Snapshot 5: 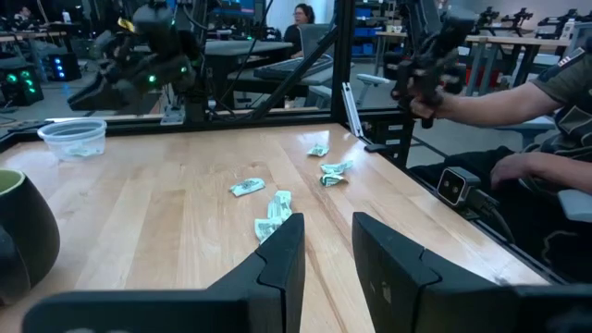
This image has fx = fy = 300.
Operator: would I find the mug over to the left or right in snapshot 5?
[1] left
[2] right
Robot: [1]
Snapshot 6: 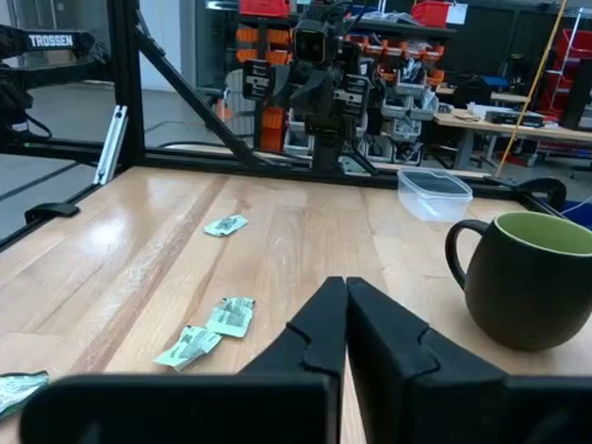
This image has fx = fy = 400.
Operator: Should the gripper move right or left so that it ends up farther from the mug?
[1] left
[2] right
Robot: [1]
